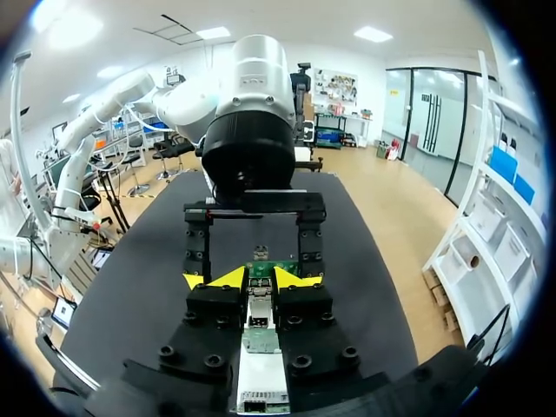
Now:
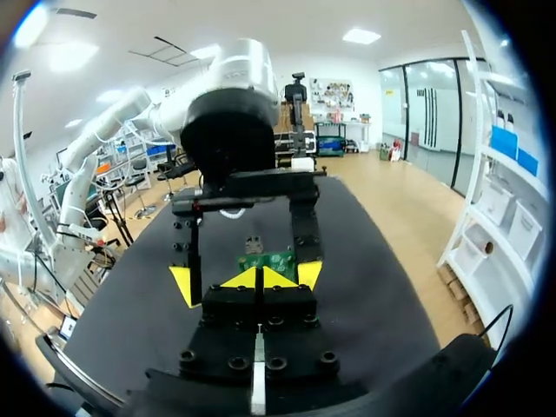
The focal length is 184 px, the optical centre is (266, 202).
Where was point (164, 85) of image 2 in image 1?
[166, 63]
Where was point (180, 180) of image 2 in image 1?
[175, 159]
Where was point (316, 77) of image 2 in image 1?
[321, 68]
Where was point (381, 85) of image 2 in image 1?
[387, 84]
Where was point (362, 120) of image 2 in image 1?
[363, 115]
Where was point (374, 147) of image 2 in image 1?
[372, 143]
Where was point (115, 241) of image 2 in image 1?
[108, 219]
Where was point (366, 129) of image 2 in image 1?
[366, 124]
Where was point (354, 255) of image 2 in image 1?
[346, 258]
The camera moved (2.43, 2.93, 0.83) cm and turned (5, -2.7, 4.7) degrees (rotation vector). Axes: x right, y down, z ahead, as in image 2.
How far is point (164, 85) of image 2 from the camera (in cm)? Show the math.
Match in image 1: (166, 63)
Lens distortion: too large to triangulate
Estimated depth ≈ 343.1 cm
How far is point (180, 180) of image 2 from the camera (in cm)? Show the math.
Match in image 1: (175, 159)
Lens distortion: too large to triangulate
Estimated depth ≈ 330.1 cm
